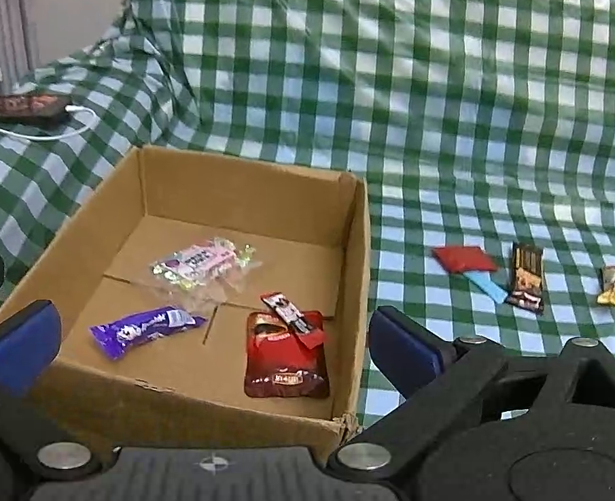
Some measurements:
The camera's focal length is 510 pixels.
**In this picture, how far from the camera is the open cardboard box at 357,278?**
about 18.4 in

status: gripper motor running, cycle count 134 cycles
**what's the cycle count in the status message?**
134 cycles

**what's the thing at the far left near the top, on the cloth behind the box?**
it's a dark, flat device that looks like a phone, with a white cable plugged into it.

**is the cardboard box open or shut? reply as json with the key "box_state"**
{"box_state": "open"}

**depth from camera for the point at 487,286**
about 24.7 in

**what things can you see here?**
there's a cardboard box with some wrapped snacks and a red pouch in it, a few more packets on a checkered cloth, a dark device with a white cable, and a black gripper with blue pads.

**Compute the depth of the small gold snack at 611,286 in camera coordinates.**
about 23.7 in

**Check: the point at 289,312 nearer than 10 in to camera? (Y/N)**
N

